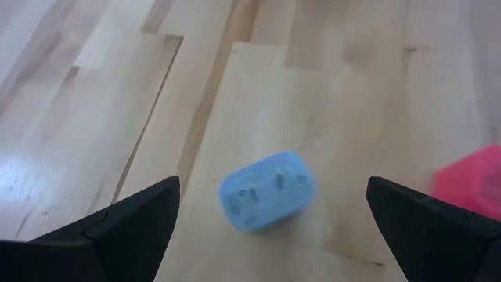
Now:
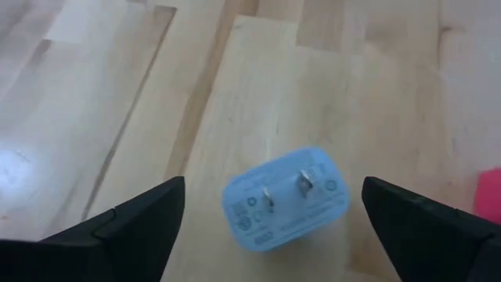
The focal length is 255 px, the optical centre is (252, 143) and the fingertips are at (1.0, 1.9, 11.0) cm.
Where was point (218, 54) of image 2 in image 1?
[218, 75]
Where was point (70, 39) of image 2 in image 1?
[94, 66]
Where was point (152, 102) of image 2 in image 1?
[163, 116]
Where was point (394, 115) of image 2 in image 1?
[365, 122]
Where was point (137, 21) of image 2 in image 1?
[149, 49]
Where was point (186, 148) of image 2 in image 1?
[193, 154]
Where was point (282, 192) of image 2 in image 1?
[264, 185]
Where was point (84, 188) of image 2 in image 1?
[107, 190]
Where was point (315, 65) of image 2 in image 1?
[300, 82]
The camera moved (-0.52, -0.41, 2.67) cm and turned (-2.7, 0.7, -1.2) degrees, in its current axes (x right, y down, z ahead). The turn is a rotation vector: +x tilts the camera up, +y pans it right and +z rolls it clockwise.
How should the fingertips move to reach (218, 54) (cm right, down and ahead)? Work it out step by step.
In image 1: (218, 75)
Lens distortion: small
With the camera's turn undone = (218, 75) rotated by (2.7, -0.7, 1.2) degrees = (216, 61)
Shift in y = 61 - 54 = 7 px, too small to triangulate
Estimated depth ≈ 15.3 cm
Right of the camera = (x - centre x) × depth / focal length = (218 - 252) × 15.3 / 255 = -2.0 cm
Down from the camera = (y - centre y) × depth / focal length = (54 - 143) × 15.3 / 255 = -5.3 cm
From the fingertips = (right, down, depth) - fingertips = (-2.0, -5.3, 15.3) - (1.0, 1.9, 11.0) = (-3.0, -7.2, 4.3) cm
Would closing now pinch that exact spot? no
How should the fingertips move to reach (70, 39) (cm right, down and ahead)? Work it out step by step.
In image 1: (94, 66)
Lens distortion: small
With the camera's turn undone = (94, 66) rotated by (2.7, -0.7, 1.2) degrees = (89, 49)
Shift in x = 89 - 70 = 19 px
Pixels from centre = 89 - 252 = -163 px
Depth = (focal length × move right - pixels from centre × move ahead) / shift = (255 × (-0.52) - (-163) × 2.67) / 19 = (-132.6 - (-435.21)) / 19 = 302.61 / 19 = 15.9 cm
Right of the camera ≈ -11.6 cm
Down from the camera ≈ -6.6 cm
From the fingertips = (right, down, depth) - fingertips = (-11.6, -6.6, 15.9) - (1.0, 1.9, 11.0) = (-12.6, -8.5, 4.9) cm
Would closing now pinch that exact spot? no
